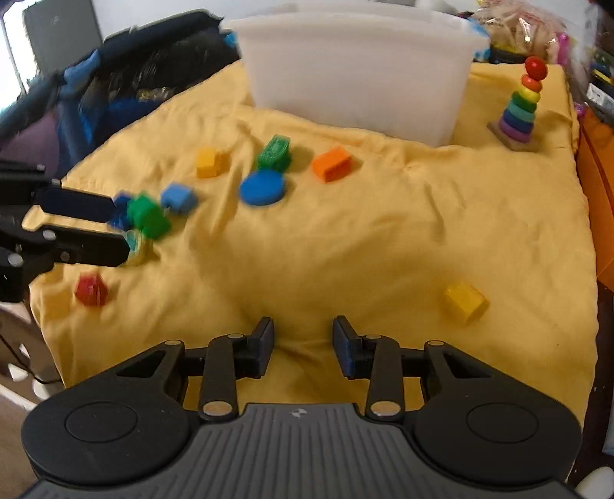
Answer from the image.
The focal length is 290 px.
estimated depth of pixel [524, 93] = 21.9 cm
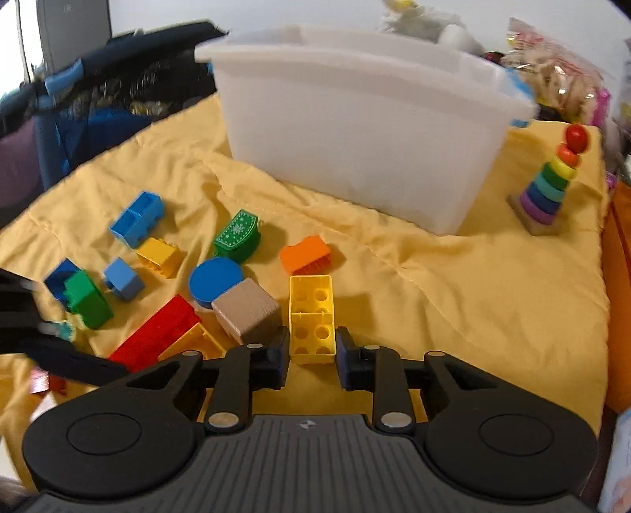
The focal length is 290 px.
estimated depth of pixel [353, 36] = 25.3 cm
